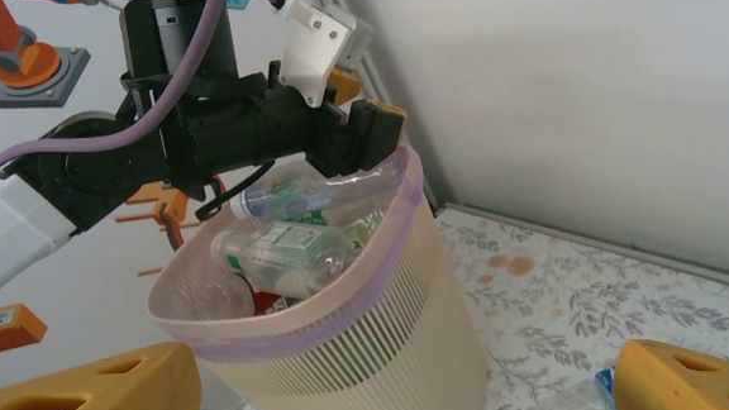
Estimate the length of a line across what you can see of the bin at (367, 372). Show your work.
Actual size ≈ 23.7 cm
Edges: (229, 385), (463, 300)
Size in pixels = √((463 − 229)² + (385 − 300)²) = 249 px
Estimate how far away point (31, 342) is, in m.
0.626
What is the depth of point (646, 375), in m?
0.083
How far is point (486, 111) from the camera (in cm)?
78.5
